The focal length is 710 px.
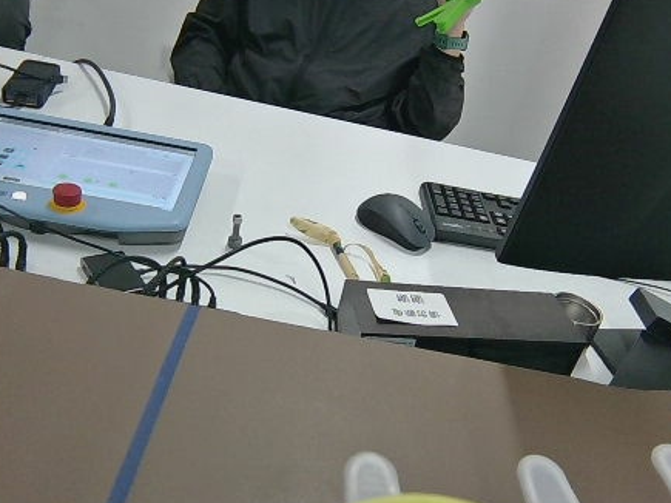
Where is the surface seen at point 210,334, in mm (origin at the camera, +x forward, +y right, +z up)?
(528, -92, -61)

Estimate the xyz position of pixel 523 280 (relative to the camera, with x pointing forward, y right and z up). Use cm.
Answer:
(87.9, 23.3, -3.5)

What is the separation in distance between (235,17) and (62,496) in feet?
4.13

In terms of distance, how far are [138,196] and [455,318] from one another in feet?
1.25

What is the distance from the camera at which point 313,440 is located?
0.46 metres

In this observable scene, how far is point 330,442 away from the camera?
18.28 inches

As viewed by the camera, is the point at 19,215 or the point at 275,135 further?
the point at 275,135

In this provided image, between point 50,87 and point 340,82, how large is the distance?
1.848ft

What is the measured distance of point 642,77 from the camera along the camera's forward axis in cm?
53.4

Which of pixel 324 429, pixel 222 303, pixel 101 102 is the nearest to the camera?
pixel 324 429

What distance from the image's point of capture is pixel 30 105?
998mm

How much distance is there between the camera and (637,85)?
538 mm

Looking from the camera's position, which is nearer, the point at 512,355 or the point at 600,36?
the point at 600,36

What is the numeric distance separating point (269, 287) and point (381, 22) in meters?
0.86

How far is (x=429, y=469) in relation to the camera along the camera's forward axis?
461 mm

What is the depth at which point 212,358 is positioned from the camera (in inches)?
19.95

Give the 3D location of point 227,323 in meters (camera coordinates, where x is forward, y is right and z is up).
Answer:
(0.542, -0.082, -0.054)

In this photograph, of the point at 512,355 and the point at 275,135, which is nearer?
the point at 512,355

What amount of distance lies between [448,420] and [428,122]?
3.328 ft

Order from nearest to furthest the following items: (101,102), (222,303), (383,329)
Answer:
1. (383,329)
2. (222,303)
3. (101,102)

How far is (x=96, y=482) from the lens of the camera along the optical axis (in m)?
0.41

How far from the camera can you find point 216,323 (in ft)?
1.77

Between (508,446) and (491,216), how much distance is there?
51.9 cm
